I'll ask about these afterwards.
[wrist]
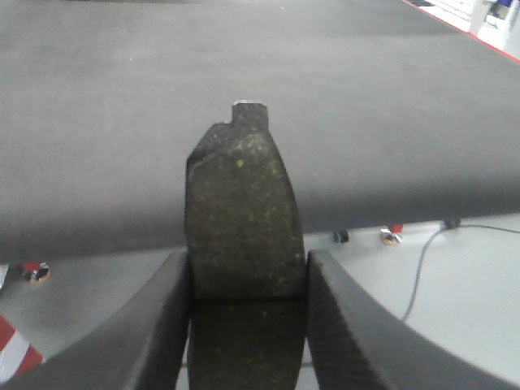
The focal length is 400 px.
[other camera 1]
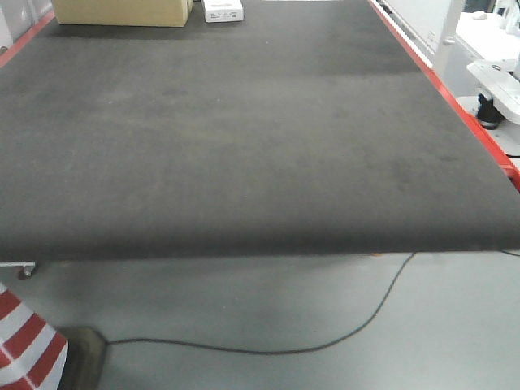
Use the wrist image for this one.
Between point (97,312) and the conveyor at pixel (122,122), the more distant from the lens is point (97,312).
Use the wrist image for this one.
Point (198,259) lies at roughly 0.116 m from the camera.
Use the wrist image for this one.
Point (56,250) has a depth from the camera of 0.458 m.
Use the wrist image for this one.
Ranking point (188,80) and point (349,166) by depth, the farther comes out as point (188,80).
